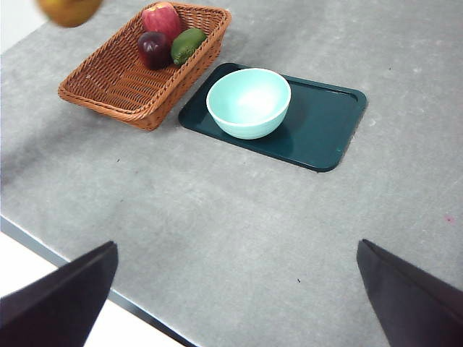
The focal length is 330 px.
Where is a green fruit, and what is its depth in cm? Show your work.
Pixel: (187, 43)
Edges: (172, 58), (200, 29)
Apparent size = sqrt((200 - 172)^2 + (58 - 29)^2) = 40 px
Physical size: about 7.3 cm
Distance = focal length * physical size / apparent size = 330 * 7.3 / 40 = 60.2 cm
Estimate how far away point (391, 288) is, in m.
0.099
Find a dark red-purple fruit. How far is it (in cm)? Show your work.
Pixel: (153, 48)
Edges: (138, 51), (170, 50)
Apparent size = sqrt((170 - 138)^2 + (51 - 50)^2) = 32 px
Physical size: about 5.5 cm
Distance = focal length * physical size / apparent size = 330 * 5.5 / 32 = 56.7 cm
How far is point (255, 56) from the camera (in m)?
0.606
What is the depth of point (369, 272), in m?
0.112
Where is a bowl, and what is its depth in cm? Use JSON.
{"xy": [247, 101], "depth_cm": 50.6}
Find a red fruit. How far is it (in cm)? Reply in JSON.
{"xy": [163, 17], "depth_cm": 59.4}
